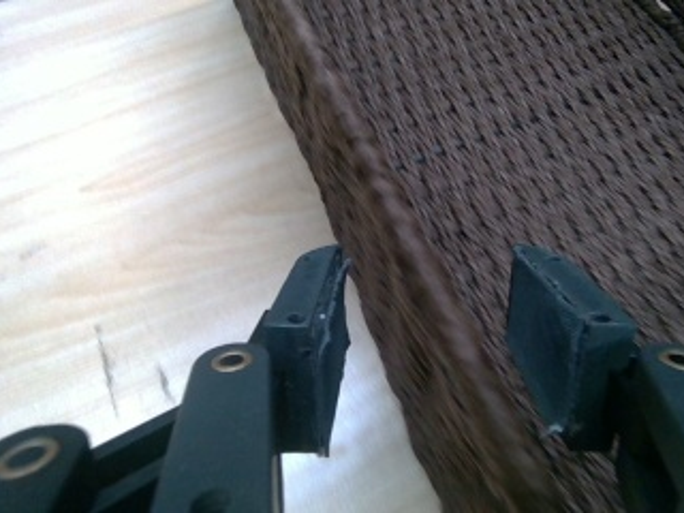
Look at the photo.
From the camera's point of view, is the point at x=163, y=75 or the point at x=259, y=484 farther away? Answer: point at x=163, y=75
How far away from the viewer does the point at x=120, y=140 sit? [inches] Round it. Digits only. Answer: 11
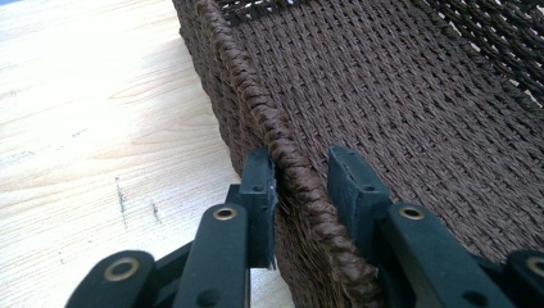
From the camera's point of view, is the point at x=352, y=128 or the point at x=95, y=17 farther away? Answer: point at x=95, y=17
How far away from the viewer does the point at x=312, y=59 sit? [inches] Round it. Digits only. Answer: 10
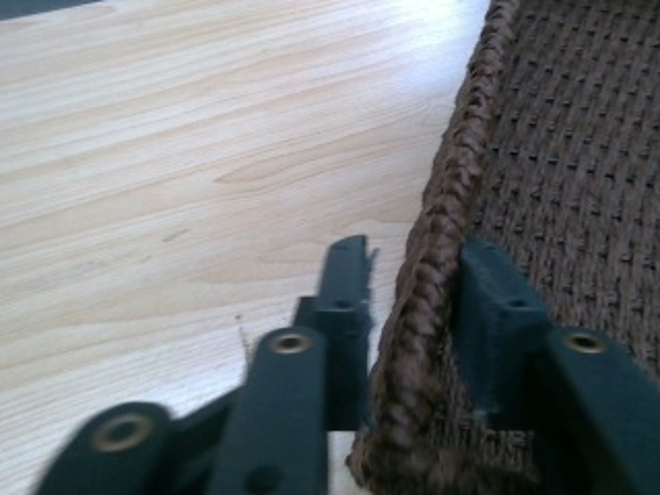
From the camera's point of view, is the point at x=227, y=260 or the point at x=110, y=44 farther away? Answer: point at x=110, y=44
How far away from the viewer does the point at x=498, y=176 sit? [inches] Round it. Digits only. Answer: 9
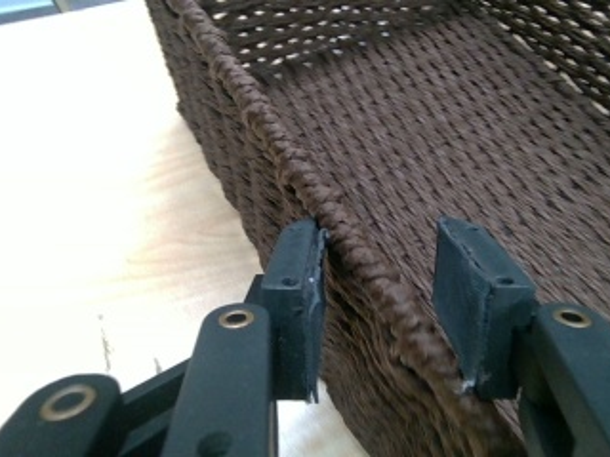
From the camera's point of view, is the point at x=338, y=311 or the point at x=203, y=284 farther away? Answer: point at x=203, y=284
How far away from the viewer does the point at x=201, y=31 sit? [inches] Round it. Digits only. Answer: 7
